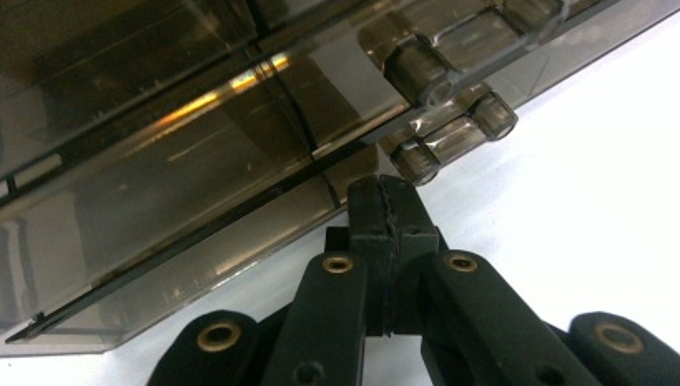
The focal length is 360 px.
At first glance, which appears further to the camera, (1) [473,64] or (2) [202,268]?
(2) [202,268]

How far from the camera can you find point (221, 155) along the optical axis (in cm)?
6.6

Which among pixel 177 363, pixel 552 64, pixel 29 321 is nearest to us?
pixel 177 363

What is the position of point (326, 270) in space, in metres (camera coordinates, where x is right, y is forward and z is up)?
(-0.003, 0.068, -0.015)

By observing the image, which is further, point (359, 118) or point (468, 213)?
point (468, 213)

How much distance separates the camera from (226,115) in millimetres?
59

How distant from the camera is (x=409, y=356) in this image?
95 mm

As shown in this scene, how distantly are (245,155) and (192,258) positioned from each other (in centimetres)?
3.5

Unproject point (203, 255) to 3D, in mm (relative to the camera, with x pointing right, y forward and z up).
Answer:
(-33, 88, -15)

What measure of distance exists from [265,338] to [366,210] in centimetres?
3.5

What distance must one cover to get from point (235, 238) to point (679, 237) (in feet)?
0.388

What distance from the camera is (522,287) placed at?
9.8 centimetres

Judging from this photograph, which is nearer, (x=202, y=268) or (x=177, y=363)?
(x=177, y=363)

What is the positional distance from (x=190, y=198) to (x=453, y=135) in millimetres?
61

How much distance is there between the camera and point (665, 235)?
9.8cm

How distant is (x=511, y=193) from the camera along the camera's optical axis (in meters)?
0.108

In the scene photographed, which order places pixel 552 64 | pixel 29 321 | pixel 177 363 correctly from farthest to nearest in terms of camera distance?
pixel 552 64, pixel 29 321, pixel 177 363

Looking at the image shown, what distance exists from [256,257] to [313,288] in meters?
0.049

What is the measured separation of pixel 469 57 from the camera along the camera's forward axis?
0.211 ft

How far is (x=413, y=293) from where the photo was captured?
77mm

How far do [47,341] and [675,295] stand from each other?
0.149m

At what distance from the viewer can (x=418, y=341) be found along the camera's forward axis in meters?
0.096

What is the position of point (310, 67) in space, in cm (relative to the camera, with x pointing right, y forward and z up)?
(-0.5, 6.0, 2.1)
